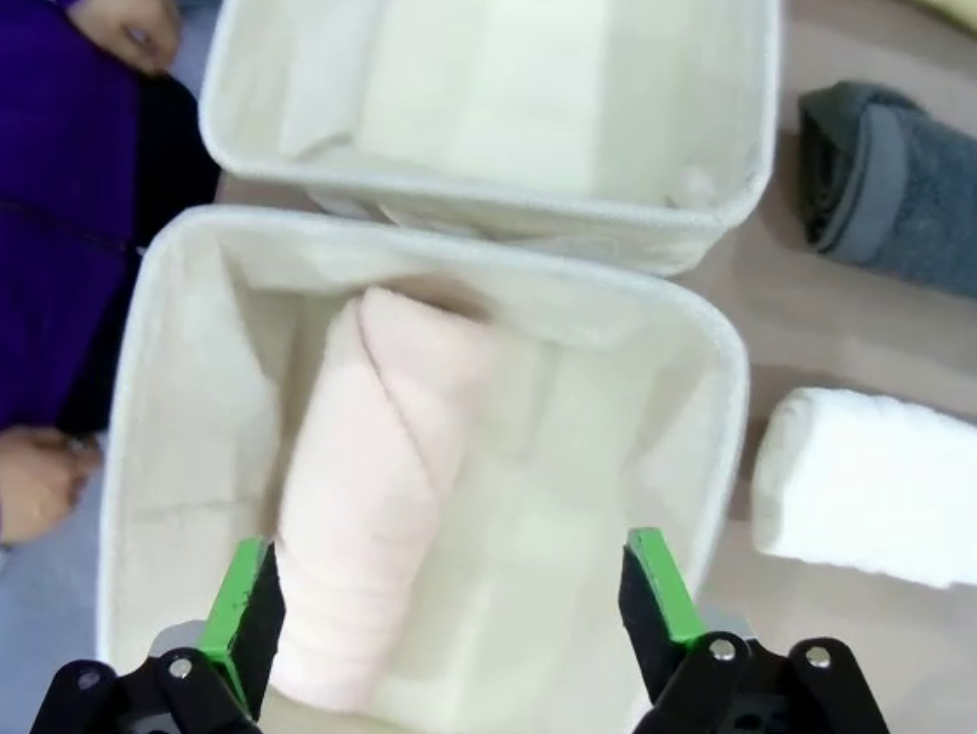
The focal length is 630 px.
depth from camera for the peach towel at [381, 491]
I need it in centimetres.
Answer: 26.8 cm
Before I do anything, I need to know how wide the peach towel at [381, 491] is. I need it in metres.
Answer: 0.075 m
